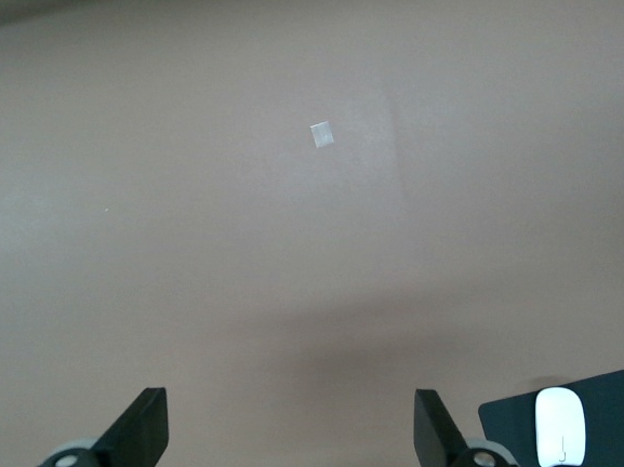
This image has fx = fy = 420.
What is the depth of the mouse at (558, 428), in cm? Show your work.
Physical span ≈ 5.9 cm
Opposite edges: (535, 428), (585, 428)
Span in pixels = 585 - 535 = 50 px
Depth = focal length * physical span / span in pixels = 420 * 5.9 / 50 = 49.6 cm
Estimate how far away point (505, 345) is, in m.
0.547
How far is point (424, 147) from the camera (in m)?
0.540
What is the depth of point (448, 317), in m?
0.553
